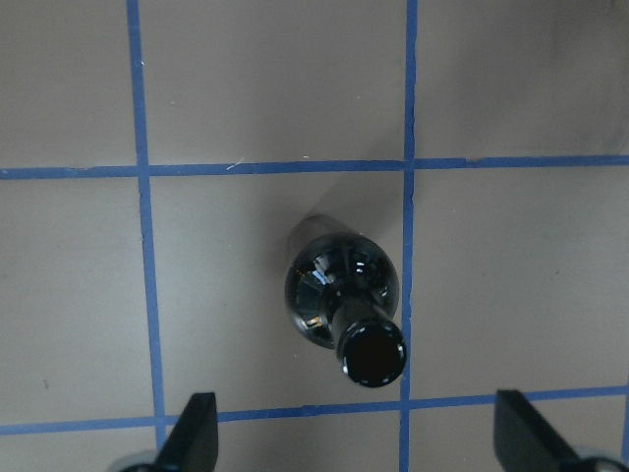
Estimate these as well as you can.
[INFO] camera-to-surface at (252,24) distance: 0.39 meters.
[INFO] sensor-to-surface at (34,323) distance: 0.42 meters.
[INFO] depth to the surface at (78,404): 0.43 meters.
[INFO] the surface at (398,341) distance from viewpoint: 0.18 meters.
